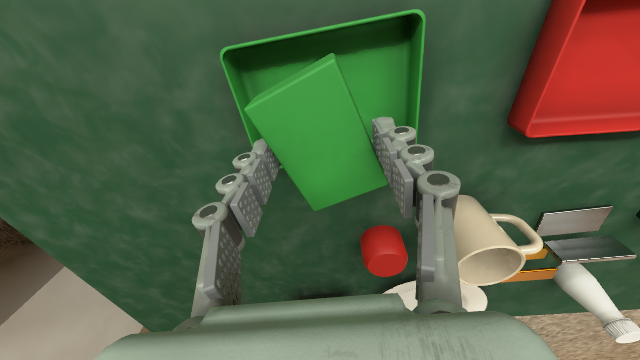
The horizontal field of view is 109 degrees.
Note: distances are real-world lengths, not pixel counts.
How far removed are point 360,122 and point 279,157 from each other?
0.056 metres

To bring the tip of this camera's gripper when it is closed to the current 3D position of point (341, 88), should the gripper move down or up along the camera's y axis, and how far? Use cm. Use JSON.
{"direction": "up", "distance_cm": 3.3}

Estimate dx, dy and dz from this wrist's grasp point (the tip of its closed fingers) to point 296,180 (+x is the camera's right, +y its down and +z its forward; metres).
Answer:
(-0.019, 0.017, 0.013)

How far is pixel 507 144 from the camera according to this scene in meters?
0.283

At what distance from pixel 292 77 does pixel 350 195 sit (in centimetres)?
8.8

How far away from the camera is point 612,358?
7.847ft

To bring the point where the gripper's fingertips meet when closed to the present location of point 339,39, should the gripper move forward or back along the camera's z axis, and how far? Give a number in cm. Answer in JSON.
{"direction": "forward", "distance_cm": 7.5}

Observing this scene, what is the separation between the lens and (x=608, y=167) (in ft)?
0.973

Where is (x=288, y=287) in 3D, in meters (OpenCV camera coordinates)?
(-0.065, 0.222, 0.476)

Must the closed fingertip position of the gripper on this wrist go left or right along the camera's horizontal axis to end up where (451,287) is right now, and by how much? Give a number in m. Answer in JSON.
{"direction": "right", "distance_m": 0.033}

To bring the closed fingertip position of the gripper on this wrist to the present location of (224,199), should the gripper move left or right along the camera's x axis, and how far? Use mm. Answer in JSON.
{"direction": "left", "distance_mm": 47}

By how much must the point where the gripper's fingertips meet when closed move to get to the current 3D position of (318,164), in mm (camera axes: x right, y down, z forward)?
(-3, 6, 5)

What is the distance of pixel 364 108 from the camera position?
26.1 cm

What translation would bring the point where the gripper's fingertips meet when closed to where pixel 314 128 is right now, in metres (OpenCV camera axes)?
(-0.005, -0.014, -0.009)

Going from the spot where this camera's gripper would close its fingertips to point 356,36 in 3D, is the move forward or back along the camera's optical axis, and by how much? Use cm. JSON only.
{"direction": "forward", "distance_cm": 7.3}

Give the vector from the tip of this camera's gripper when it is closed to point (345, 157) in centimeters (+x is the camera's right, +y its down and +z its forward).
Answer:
(1.5, 0.2, 0.2)

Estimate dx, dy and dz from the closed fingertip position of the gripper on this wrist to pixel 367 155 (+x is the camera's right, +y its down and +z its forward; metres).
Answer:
(0.029, 0.001, 0.000)

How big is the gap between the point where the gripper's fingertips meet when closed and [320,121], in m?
0.021

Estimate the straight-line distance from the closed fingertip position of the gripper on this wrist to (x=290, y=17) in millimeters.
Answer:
156

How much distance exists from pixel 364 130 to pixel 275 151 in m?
0.058
